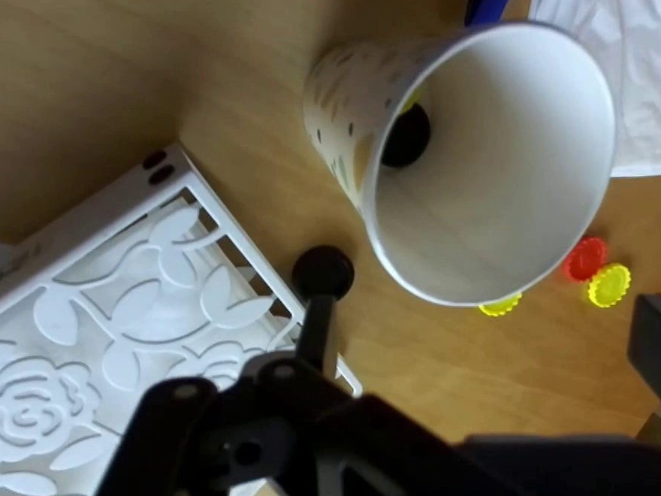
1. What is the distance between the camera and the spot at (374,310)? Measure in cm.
About 31.4 cm from the camera.
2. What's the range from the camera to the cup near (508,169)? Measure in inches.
I'd say 8.2 in.
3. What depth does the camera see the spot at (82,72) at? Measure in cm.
That's 21.8 cm.
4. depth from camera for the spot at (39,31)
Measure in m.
Its depth is about 0.209 m.
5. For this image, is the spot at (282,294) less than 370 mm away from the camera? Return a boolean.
true
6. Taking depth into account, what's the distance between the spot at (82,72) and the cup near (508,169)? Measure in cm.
Best guess: 16.6 cm.
